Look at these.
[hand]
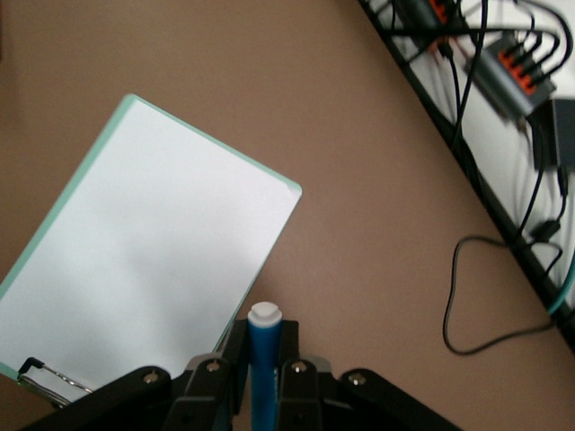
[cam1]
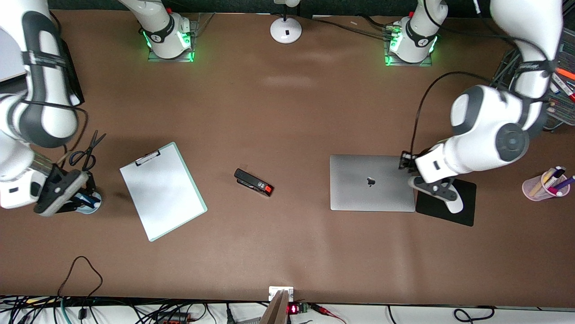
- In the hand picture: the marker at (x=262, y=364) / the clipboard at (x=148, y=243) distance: 25.4 cm
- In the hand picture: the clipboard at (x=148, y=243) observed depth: 36.3 cm
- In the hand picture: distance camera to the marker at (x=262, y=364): 15.2 cm
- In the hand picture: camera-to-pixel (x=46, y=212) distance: 36.1 cm
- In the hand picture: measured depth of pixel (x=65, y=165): 36.8 cm
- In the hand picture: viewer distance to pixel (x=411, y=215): 39.3 cm
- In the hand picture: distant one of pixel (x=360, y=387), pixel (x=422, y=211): pixel (x=422, y=211)
